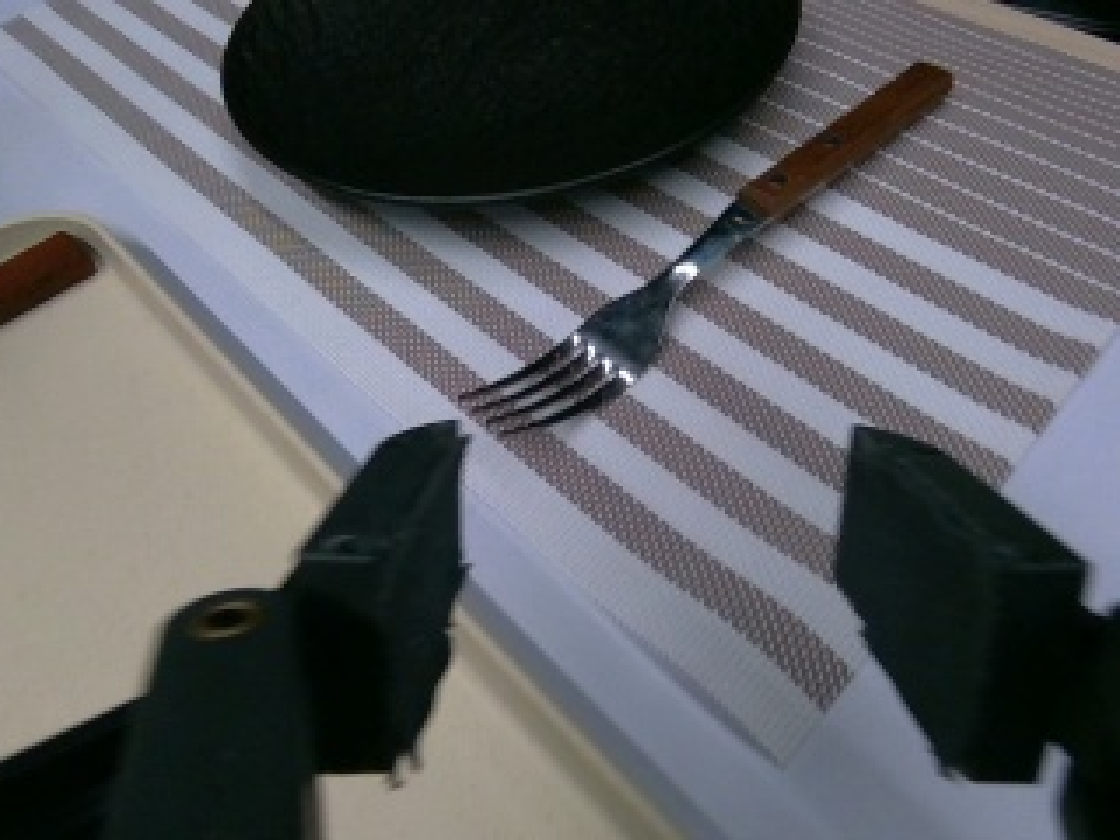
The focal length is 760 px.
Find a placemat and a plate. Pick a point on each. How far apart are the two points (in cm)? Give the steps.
Placemat: pixel (918, 278), depth ≈ 22.3 cm
Plate: pixel (502, 82), depth ≈ 27.8 cm
Gap across the image ≈ 15.2 cm
Depth gap = 27.8 − 22.3 = 5.5 cm
Total distance = √(gap across the image² + depth gap²) = √(15.2² + 5.5²) = 16.2 cm
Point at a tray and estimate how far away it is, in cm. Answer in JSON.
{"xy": [61, 509], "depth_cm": 20.2}
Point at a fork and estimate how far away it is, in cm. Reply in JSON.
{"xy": [792, 180], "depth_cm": 23.2}
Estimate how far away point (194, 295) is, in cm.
24.4
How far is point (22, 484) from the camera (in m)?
0.208
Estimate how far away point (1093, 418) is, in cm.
19.3
